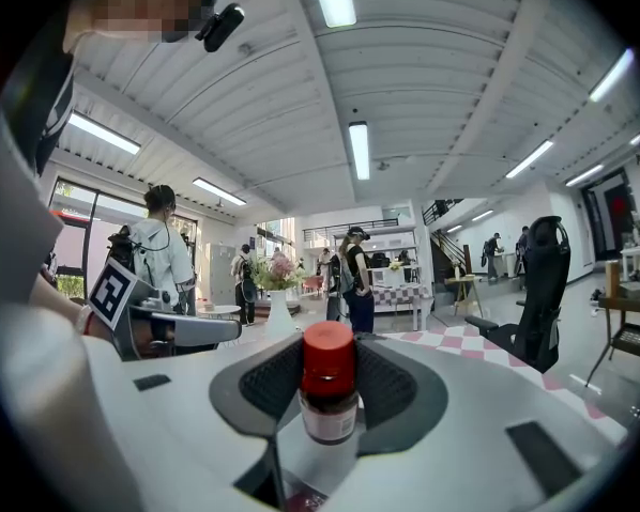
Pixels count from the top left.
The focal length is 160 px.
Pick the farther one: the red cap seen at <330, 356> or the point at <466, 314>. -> the point at <466, 314>
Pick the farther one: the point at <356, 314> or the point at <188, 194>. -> the point at <188, 194>
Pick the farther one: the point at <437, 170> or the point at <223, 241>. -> the point at <223, 241>
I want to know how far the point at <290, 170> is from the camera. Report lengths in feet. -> 9 feet
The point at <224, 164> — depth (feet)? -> 8 feet
